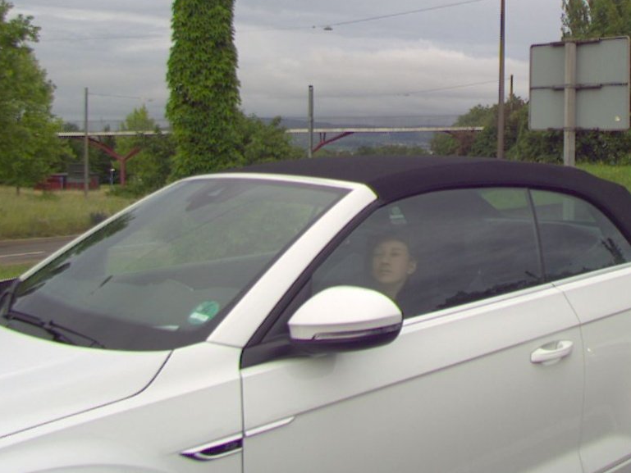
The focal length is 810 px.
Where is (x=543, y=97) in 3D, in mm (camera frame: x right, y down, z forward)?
(4089, -2388, 14058)

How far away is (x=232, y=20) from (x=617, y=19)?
23416 mm

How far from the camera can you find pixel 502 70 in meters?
41.2

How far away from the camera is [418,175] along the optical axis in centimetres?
260

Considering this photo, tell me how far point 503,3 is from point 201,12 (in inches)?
1183

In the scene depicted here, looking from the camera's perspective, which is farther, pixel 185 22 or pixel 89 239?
pixel 185 22

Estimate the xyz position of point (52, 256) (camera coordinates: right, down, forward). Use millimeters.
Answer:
(-982, 63, 3266)

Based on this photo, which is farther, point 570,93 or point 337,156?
point 570,93

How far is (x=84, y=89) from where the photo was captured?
256 ft

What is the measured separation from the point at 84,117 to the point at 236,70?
6713 cm

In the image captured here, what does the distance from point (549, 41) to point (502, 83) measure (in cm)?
2822

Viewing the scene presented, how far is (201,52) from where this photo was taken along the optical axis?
14213 millimetres

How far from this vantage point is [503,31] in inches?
1612

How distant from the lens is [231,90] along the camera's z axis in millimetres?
14520

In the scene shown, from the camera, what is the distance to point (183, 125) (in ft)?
47.5

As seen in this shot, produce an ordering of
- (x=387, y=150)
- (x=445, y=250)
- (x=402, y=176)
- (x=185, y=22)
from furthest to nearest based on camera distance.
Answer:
(x=185, y=22), (x=445, y=250), (x=387, y=150), (x=402, y=176)

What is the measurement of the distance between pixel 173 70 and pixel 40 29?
18711 mm

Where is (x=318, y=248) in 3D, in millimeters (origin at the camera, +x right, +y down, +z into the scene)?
(24, 51, 3782)

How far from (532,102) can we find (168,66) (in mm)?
6476

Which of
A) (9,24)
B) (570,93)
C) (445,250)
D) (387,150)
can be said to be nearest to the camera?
(387,150)

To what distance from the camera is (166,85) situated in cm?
1463

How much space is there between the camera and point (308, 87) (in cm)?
1621

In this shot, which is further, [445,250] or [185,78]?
[185,78]
